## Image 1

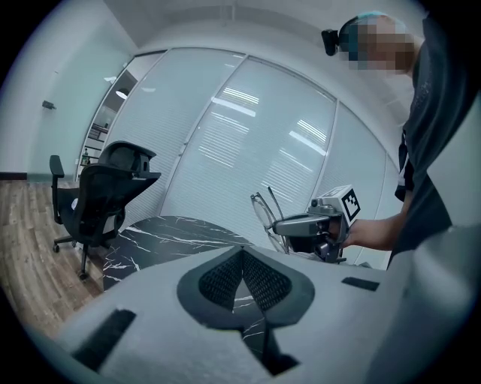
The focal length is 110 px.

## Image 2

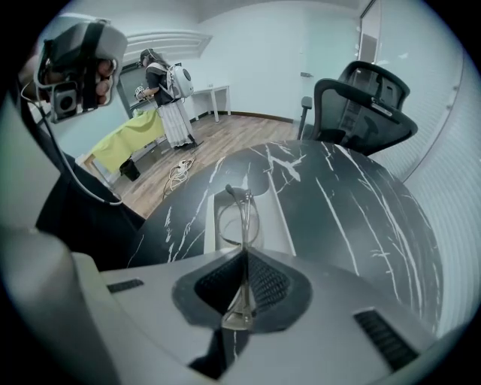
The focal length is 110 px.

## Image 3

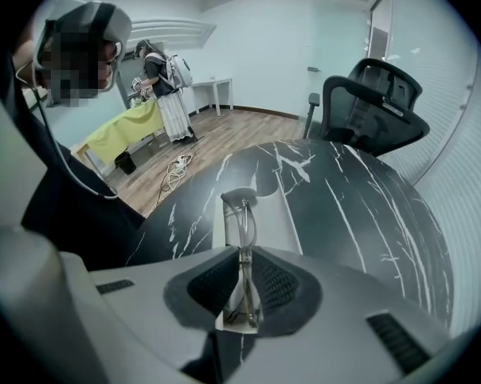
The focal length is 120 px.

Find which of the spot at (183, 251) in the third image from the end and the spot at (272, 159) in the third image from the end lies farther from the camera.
The spot at (272, 159) in the third image from the end.

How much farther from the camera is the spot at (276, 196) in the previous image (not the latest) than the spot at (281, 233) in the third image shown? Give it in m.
0.032m.

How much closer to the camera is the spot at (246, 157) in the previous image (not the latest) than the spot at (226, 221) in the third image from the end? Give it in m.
0.578m.

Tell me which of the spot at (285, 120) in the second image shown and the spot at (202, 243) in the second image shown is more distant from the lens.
The spot at (285, 120) in the second image shown.

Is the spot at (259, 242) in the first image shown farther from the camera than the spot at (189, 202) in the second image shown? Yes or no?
Yes.

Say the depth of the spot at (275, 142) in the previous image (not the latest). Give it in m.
~0.286m.

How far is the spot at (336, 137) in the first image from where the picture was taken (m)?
~0.843m.

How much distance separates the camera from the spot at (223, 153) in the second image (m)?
~1.531m.

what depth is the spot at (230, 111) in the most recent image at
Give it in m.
~2.437m.

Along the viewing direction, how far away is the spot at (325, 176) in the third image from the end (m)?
~0.845m.

